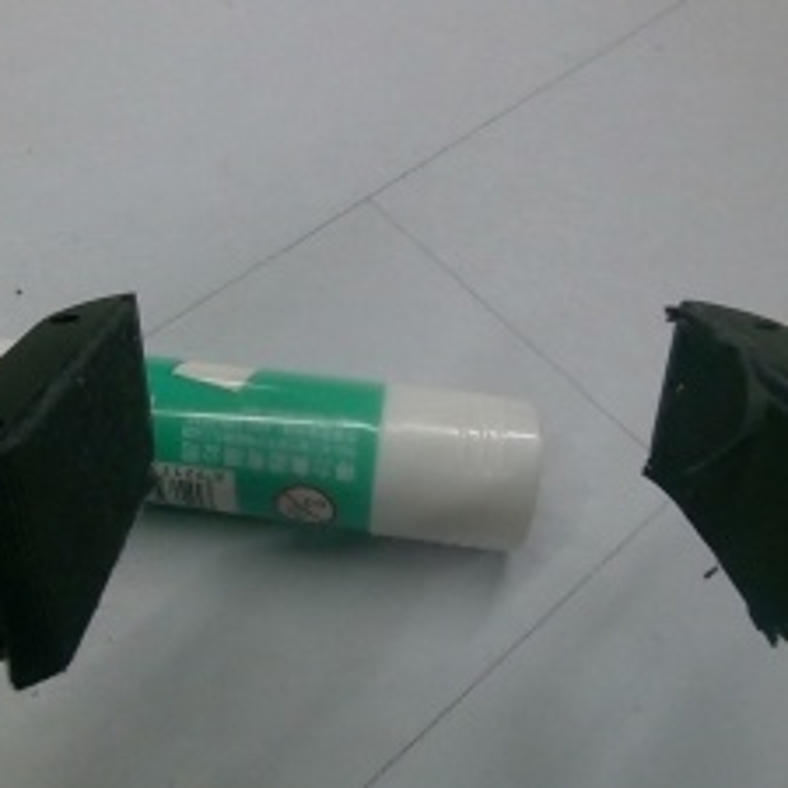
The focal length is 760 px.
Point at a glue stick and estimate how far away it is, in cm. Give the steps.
Pixel: (313, 460)
Opposite edges: (331, 523), (348, 380)
Size in pixels = √((348 - 331)² + (523 - 380)²) = 144 px
Actual size ≈ 2.4 cm
Depth = focal length × actual size / size in pixels = 760 × 2.4 / 144 = 12.7 cm
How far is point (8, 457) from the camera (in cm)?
7.0
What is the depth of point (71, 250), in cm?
16.8
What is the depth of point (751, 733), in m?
0.124
